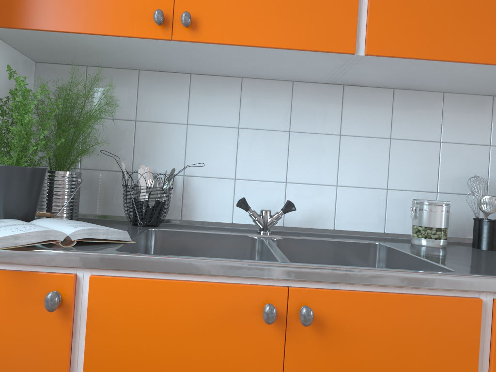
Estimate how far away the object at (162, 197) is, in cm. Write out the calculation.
Edges: (165, 172), (155, 226)
Real size ≈ 18.8 cm
Size in the image = √((165 − 155)² + (226 − 172)²) = 55 px
Focal length ≈ 430 px
Distance from the camera = focal length × real size / size in the image = 430 × 18.8 / 55 = 147.0 cm
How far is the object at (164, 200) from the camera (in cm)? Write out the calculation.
Edges: (165, 177), (158, 225)
Real size ≈ 16.5 cm
Size in the image = √((165 − 158)² + (225 − 177)²) = 49 px
Distance from the camera = focal length × real size / size in the image = 430 × 16.5 / 49 = 144.8 cm
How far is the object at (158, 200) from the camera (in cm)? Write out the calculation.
Edges: (161, 186), (154, 225)
Real size ≈ 13.5 cm
Size in the image = √((161 − 154)² + (225 − 186)²) = 40 px
Distance from the camera = focal length × real size / size in the image = 430 × 13.5 / 40 = 145.1 cm
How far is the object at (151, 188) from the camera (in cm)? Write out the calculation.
Edges: (149, 166), (148, 223)
Real size ≈ 19.8 cm
Size in the image = √((149 − 148)² + (223 − 166)²) = 57 px
Distance from the camera = focal length × real size / size in the image = 430 × 19.8 / 57 = 149.4 cm
